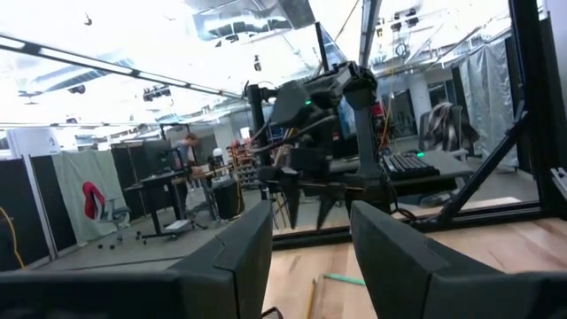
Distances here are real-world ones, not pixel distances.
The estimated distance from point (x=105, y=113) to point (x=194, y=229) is 2.30 meters.
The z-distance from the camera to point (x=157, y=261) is 2.81 meters.
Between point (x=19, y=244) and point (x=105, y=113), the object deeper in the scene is point (x=105, y=113).
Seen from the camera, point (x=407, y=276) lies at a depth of 0.07 meters.
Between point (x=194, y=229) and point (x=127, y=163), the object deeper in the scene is point (x=127, y=163).
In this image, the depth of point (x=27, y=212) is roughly 3.58 meters.
